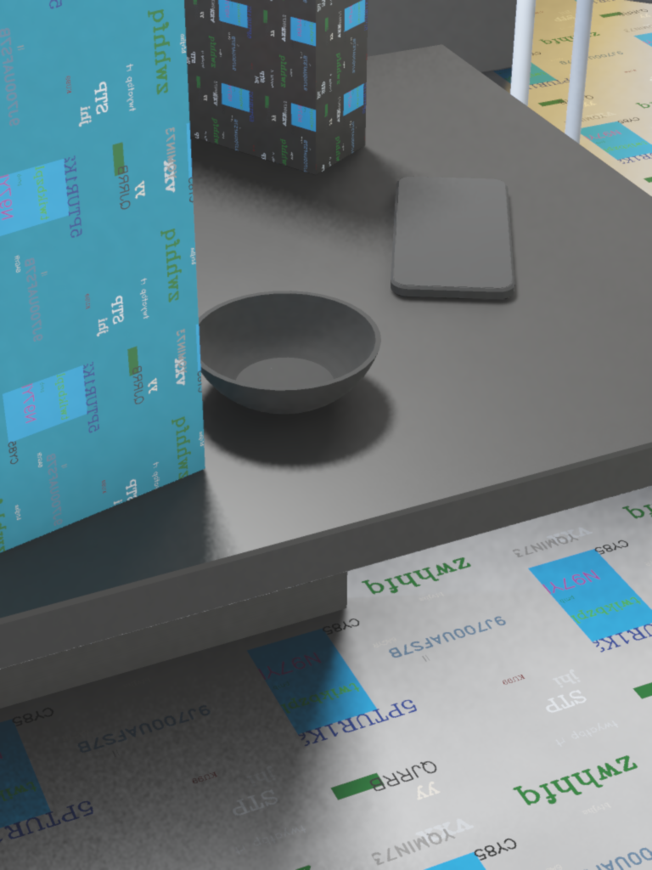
[request] what is distance of the bowl near (286,349) to the camera
1: 50.7 cm 2: 14.6 cm 3: 27.2 cm 4: 94.3 cm
[reply] 4
[request] Who's closer to the camera, pixel (466,132) or pixel (194,681)?
1: pixel (466,132) 2: pixel (194,681)
[reply] 1
[request] Find the real distance, not the image one, between the bowl near (286,349) and pixel (526,745).
1: 91.8 cm 2: 130.9 cm
[reply] 1
[request] Pixel (42,110) — depth?
1: 34.1 cm 2: 69.9 cm 3: 142.9 cm
[reply] 2
[request] Please compute the straight-line distance between pixel (233,35) and pixel (299,127).
1: 15.4 cm 2: 30.7 cm 3: 7.7 cm
[reply] 3
[request] How far away does pixel (83,500) sit from the point where this was shot?
1: 81.5 cm 2: 125.7 cm 3: 193.9 cm 4: 52.8 cm
[reply] 1
[request] How far away does pixel (233,35) sit from the point where this was shot?
1: 1140.8 cm 2: 244.7 cm 3: 528.4 cm 4: 113.3 cm
[reply] 4
[request] Next: pixel (526,745) or pixel (299,127), which is closer to the camera?
1: pixel (299,127) 2: pixel (526,745)
[reply] 1
